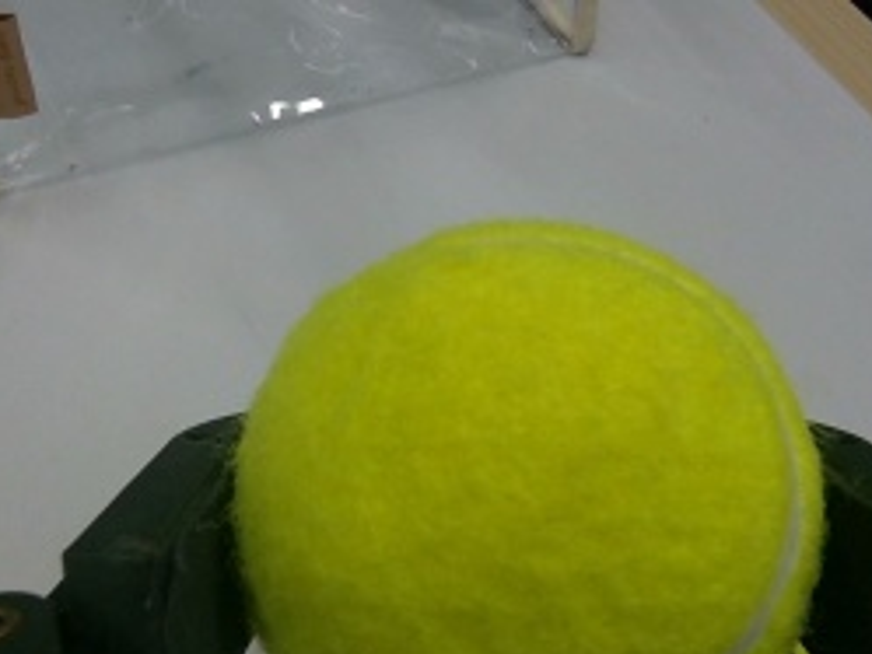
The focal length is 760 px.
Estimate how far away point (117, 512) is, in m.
0.074
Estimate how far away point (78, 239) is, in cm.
23.7
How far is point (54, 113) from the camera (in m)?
0.260
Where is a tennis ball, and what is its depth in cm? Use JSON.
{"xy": [527, 515], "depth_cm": 6.9}
